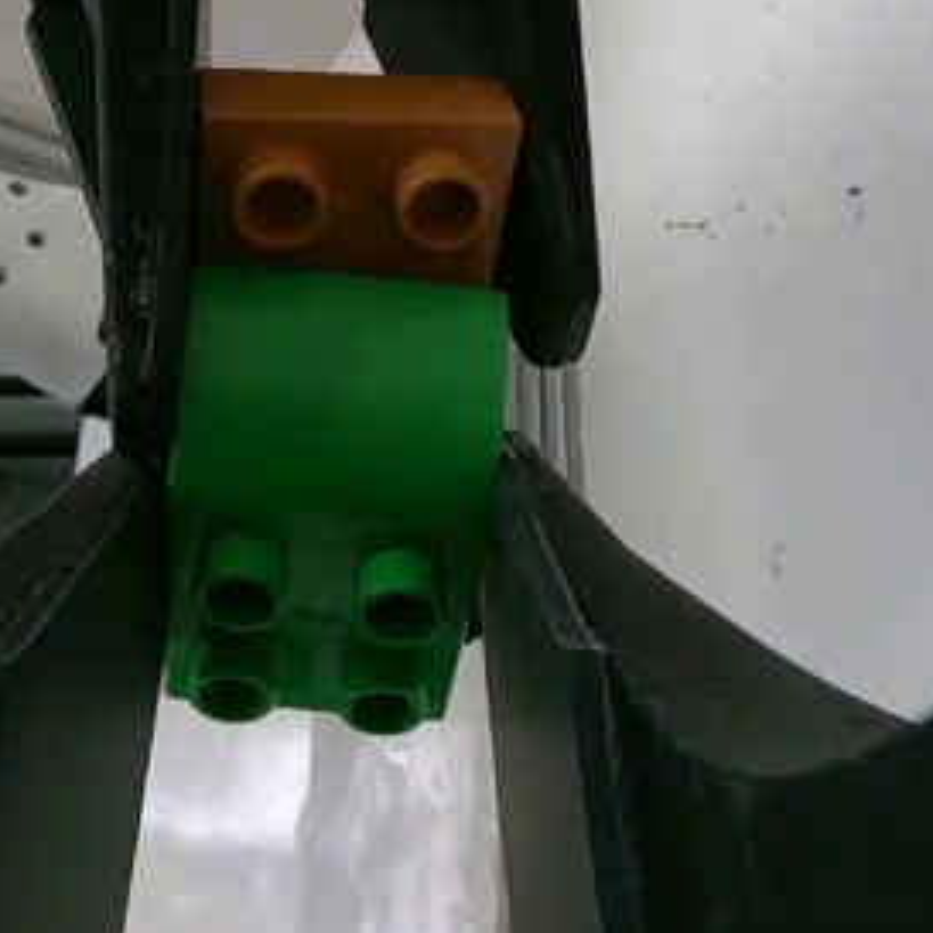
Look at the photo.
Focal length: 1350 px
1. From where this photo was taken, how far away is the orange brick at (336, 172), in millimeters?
Roughly 130 mm.
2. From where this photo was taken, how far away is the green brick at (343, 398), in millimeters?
Roughly 128 mm.
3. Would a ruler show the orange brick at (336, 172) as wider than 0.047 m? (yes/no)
No.
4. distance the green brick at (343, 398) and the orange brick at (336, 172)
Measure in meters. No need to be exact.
Roughly 0.02 m.
